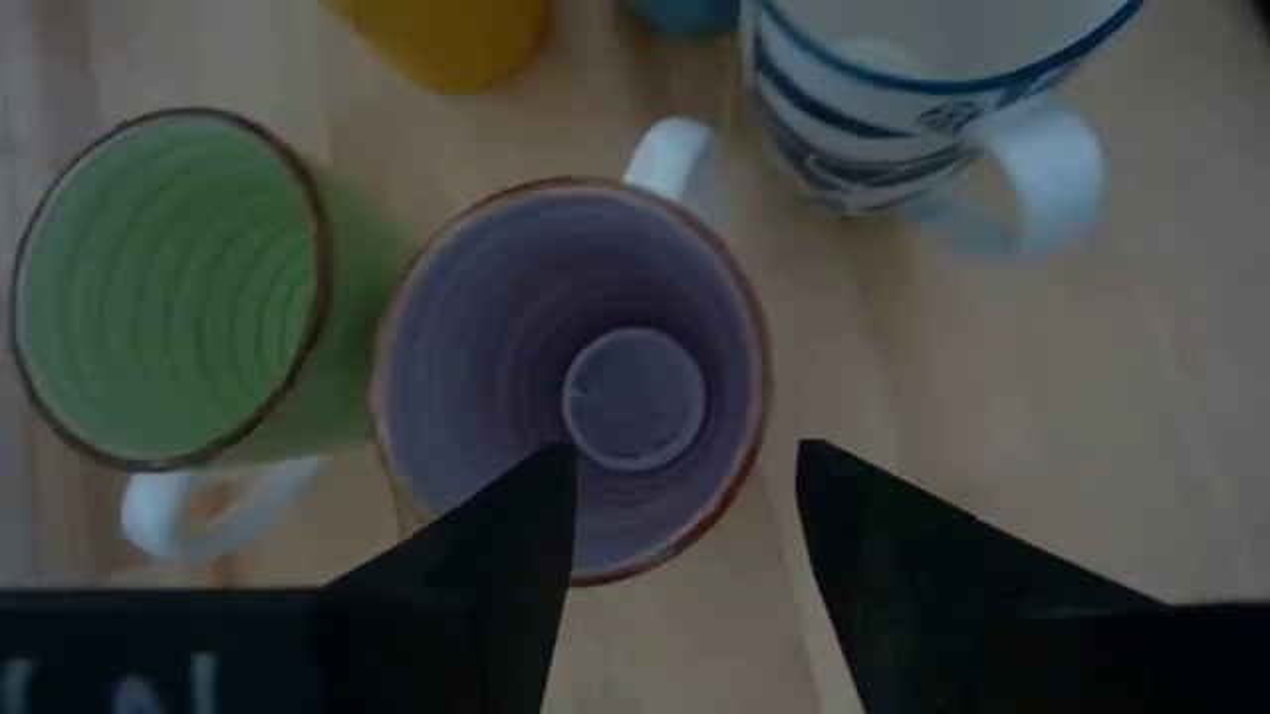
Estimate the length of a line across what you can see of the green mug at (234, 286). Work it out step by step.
Physical size ≈ 8.9 cm
Edges: (61, 437), (347, 188)
Apparent size = √((347 − 61)² + (437 − 188)²) = 379 px
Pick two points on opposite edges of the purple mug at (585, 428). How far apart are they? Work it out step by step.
Physical size ≈ 8.5 cm
Edges: (515, 186), (628, 576)
Apparent size = √((628 − 515)² + (576 − 186)²) = 406 px
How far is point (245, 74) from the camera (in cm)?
27.8
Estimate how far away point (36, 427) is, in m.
0.274
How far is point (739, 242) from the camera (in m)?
0.234
